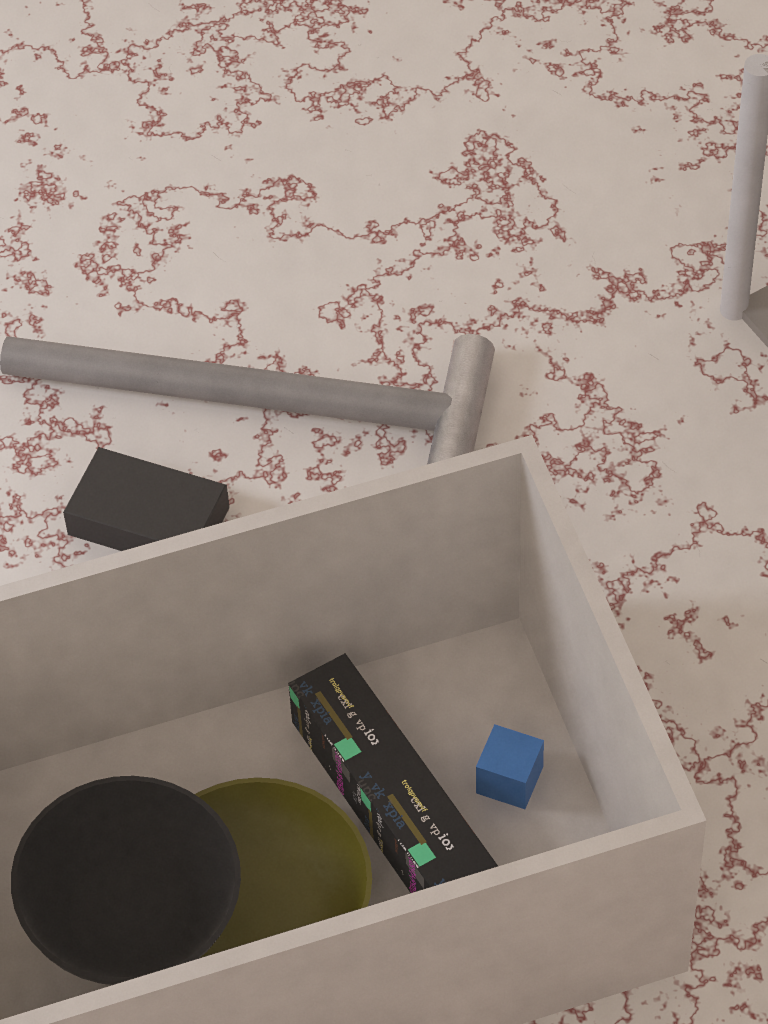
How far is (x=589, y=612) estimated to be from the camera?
5.108 ft

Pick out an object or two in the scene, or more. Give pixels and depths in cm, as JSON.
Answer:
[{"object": "box", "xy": [384, 778], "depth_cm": 163.4}]

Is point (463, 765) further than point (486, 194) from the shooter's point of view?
No

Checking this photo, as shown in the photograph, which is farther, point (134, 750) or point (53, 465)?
point (53, 465)

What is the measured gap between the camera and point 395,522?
1626 mm

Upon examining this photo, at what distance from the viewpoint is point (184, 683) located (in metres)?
1.687

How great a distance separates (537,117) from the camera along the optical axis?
1989 mm

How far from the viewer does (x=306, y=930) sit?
1444mm

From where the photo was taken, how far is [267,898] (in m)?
1.638

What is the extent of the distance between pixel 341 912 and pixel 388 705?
0.146 m

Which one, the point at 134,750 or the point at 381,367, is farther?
the point at 381,367

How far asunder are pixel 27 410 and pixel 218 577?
0.969 ft

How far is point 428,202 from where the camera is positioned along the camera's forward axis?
1947 mm

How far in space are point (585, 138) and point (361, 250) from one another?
180 millimetres

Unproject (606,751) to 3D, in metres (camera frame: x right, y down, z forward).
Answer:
(0.124, 0.133, 1.613)

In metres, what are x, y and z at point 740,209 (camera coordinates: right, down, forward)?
(0.220, -0.187, 1.793)

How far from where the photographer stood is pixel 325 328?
6.189 ft

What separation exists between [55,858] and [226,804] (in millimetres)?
109
